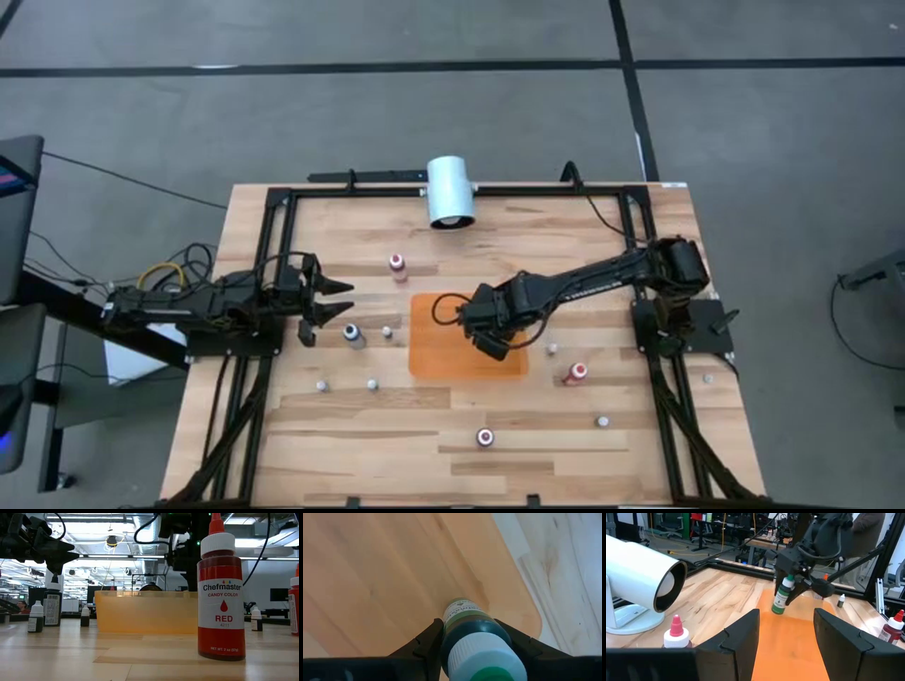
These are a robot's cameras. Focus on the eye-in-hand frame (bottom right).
What's the approach-axis offset to the green bottle at <783, 596> from the fingertips? Measure in millimetres. Digits only.
289
